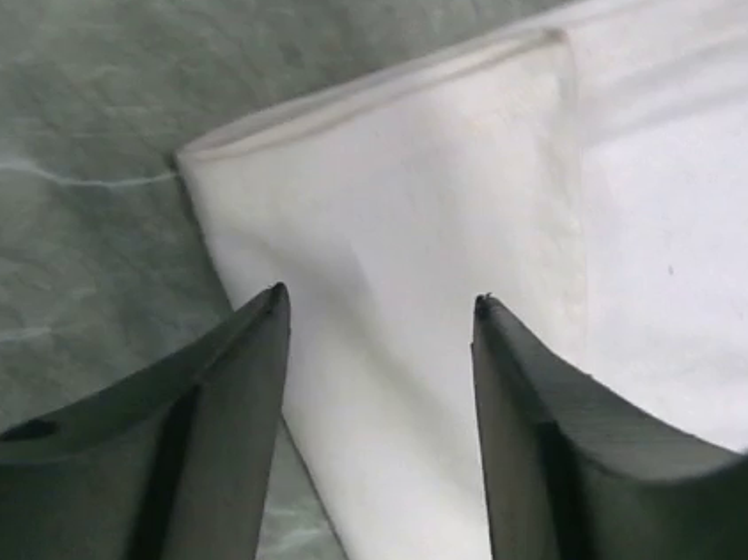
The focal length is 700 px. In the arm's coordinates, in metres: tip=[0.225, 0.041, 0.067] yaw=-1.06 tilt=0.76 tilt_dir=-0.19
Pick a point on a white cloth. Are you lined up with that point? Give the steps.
White cloth: at (662, 163)
Spot straight below the gripper: (284, 233)
Gap right in the picture ~ 0.151 m
Gap up in the picture ~ 0.002 m
Picture right, in the arm's axes = (cos(yaw), sin(yaw)) = (cos(-1.06), sin(-1.06)) = (0.489, -0.872)
Picture up, in the arm's axes = (-sin(yaw), cos(yaw)) = (0.872, 0.489)
Move = gap right * picture right + gap up * picture up = 0.151 * (0.489, -0.872) + 0.002 * (0.872, 0.489) = (0.076, -0.131) m
Target = tip + move = (0.225, 0.041) + (0.076, -0.131) = (0.301, -0.090) m
Distance to move = sqrt(0.076**2 + (-0.131)**2) = 0.151 m
Lined up (within 0.02 m)? 0.151 >= 0.02, so no
